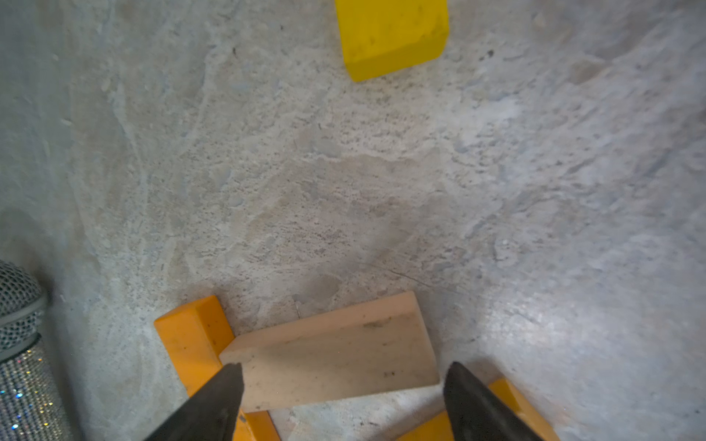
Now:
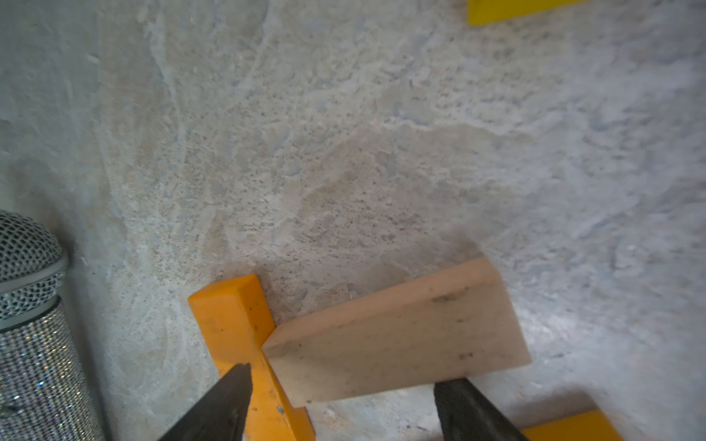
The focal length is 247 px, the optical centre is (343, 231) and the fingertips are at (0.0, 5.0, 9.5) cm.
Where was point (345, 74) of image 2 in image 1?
[269, 122]
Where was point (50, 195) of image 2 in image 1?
[31, 240]
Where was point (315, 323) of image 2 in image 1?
[267, 337]
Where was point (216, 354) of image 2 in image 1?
[181, 372]
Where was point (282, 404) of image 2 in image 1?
[243, 413]
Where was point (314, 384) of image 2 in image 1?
[263, 392]
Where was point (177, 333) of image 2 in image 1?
[150, 358]
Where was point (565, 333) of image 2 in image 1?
[472, 320]
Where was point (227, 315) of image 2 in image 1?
[188, 334]
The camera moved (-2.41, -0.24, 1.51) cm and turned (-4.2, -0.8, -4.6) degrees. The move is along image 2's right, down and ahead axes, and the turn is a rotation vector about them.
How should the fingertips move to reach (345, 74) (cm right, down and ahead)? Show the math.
In image 1: (269, 122)
Lens distortion: small
With the camera's turn undone = (269, 122) rotated by (4.2, 0.8, 4.6) degrees = (280, 94)
Disparity in x = 280 − 345 = -65 px
Pixels from centre = 280 − 343 = -63 px
Depth = (focal length × move right − pixels from centre × move ahead) / disparity = (247 × (-2.41) − (-63) × 1.51) / (-65) = (-595.27 − (-95.13)) / (-65) = -500.14 / (-65) = 7.7 cm
Right of the camera ≈ 0.1 cm
Down from the camera ≈ -4.6 cm
From the fingertips = (right, down, depth) − fingertips = (0.1, -4.6, 7.7) − (0.0, 5.0, 9.5) = (0.1, -9.6, -1.8) cm
Is that point where the fingertips would close? no
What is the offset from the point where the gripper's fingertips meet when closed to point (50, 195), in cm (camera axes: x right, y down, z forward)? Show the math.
In image 1: (31, 240)
Lens distortion: small
With the camera's turn undone = (31, 240) rotated by (4.2, 0.8, 4.6) degrees = (40, 197)
Disparity in x = 40 − 50 = -10 px
Pixels from centre = 40 − 343 = -303 px
Depth = (focal length × move right − pixels from centre × move ahead) / disparity = (247 × (-2.41) − (-303) × 1.51) / (-10) = (-595.27 − (-457.53)) / (-10) = -137.74 / (-10) = 13.8 cm
Right of the camera = (x − centre x) × depth / focal length = (50 − 343) × 13.8 / 247 = -16.4 cm
Down from the camera = (y − centre y) × depth / focal length = (195 − 231) × 13.8 / 247 = -2.0 cm
From the fingertips = (right, down, depth) − fingertips = (-16.4, -2.0, 13.8) − (0.0, 5.0, 9.5) = (-16.4, -7.0, 4.3) cm
Is that point where the fingertips would close? no
